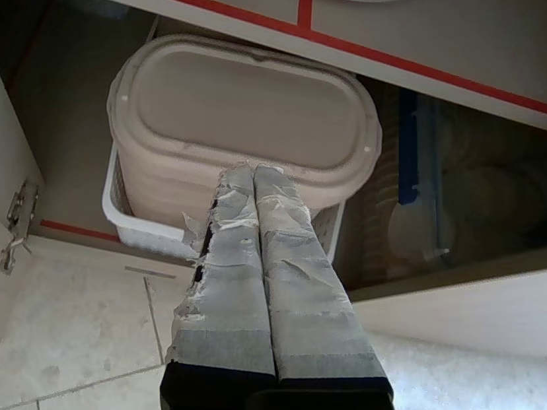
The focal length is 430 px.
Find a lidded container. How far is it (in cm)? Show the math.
Position in the image: (242, 100)
Edge pixels: (113, 139), (374, 109)
Size in pixels = √((374 − 113)² + (139 − 109)²) = 263 px
True size ≈ 22.7 cm
Distance = focal length × true size / size in pixels = 430 × 22.7 / 263 = 37.1 cm
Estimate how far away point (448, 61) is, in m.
0.293
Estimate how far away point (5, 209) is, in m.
0.452
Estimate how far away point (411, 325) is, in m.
0.564
